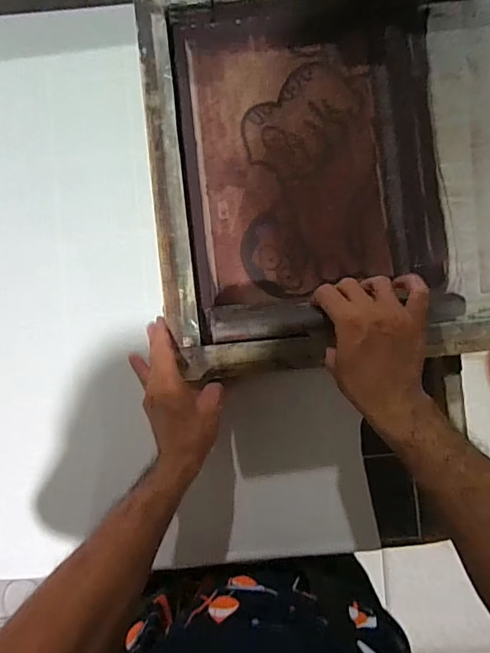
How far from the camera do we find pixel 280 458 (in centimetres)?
56.4

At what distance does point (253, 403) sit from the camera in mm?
561

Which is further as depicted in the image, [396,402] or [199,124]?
[199,124]

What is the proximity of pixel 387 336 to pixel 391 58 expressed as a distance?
0.392 metres

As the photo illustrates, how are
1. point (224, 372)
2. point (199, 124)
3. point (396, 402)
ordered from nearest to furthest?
1. point (396, 402)
2. point (224, 372)
3. point (199, 124)

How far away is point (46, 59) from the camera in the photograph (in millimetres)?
563

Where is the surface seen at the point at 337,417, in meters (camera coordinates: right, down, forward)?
(0.110, 0.111, 0.565)

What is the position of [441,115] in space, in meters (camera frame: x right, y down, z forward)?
(0.237, -0.257, 0.584)

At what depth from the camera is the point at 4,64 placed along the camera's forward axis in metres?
0.564

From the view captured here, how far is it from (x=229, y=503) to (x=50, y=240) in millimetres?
391

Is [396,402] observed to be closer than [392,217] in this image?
Yes

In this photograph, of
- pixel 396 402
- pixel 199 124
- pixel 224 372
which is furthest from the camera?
pixel 199 124

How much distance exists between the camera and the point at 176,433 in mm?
456

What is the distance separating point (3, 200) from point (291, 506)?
0.516 metres

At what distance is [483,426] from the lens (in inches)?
53.98

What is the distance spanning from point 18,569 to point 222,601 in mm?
271

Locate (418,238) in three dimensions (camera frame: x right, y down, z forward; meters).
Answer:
(0.209, -0.106, 0.577)

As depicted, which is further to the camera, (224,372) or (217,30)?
(217,30)

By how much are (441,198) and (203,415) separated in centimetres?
39.1

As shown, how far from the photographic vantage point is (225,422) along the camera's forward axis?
553mm

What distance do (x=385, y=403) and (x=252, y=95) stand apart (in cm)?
40.9

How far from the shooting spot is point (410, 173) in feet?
1.915

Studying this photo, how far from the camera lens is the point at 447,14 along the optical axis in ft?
1.945
